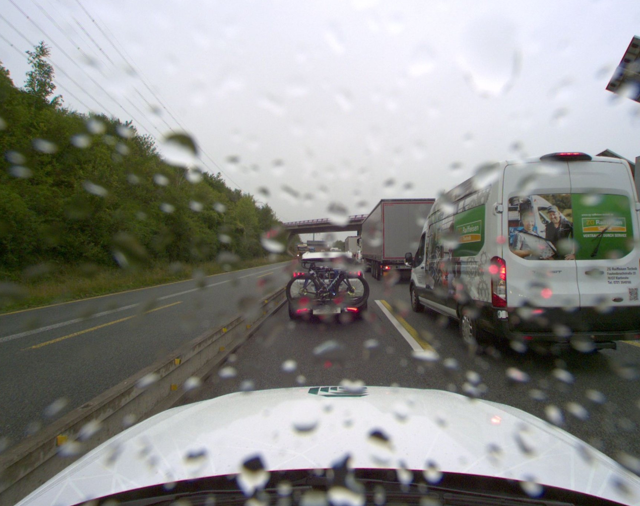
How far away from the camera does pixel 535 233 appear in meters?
4.35

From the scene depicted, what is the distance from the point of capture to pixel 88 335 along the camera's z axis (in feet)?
22.9

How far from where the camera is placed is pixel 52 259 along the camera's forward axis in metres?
17.4

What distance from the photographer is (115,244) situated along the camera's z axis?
20.8 m

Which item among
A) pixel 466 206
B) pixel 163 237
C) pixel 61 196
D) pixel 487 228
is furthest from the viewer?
pixel 163 237

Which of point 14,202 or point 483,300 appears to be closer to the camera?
point 483,300

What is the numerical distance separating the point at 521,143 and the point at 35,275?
59.4ft

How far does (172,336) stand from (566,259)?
6.43 m

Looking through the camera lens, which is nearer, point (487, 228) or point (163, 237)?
point (487, 228)

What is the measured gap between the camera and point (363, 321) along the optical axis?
23.5 ft

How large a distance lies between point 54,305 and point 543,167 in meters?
13.3

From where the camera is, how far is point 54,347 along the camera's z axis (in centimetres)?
617

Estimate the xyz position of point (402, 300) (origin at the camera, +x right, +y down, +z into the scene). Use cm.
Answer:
(257, 145, 1099)

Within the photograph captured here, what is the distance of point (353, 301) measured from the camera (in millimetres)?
7028

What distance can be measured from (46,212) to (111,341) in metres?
17.9

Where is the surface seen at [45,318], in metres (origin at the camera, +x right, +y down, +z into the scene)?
(-6.62, 1.56, 8.96)

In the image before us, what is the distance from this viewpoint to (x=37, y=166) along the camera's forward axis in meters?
19.5

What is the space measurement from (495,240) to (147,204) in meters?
32.8

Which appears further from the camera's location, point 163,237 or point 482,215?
point 163,237

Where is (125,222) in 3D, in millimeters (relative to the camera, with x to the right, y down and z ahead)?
(-11654, -1803, 22057)

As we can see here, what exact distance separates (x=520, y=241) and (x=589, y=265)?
0.87 m

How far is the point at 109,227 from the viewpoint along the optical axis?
21.3m

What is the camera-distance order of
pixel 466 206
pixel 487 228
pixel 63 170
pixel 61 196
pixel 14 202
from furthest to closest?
pixel 63 170, pixel 61 196, pixel 14 202, pixel 466 206, pixel 487 228
